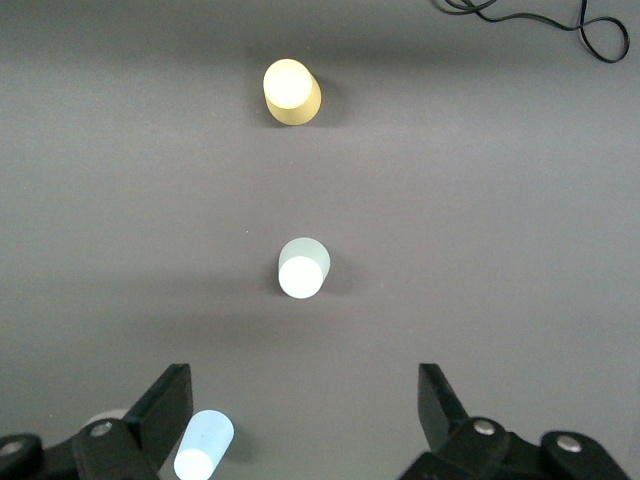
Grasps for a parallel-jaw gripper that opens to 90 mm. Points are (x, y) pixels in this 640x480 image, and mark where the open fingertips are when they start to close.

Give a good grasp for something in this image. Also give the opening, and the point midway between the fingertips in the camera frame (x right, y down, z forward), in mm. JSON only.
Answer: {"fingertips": [[261, 108], [320, 78]], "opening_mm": 82, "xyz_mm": [-40, -184, 479]}

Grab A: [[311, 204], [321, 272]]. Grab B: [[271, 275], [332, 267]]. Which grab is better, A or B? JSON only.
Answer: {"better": "B", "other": "finger_hits_object"}

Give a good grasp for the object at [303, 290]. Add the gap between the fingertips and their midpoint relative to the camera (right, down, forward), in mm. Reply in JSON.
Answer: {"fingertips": [[274, 262], [330, 274]], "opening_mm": 74, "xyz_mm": [-26, 36, 504]}

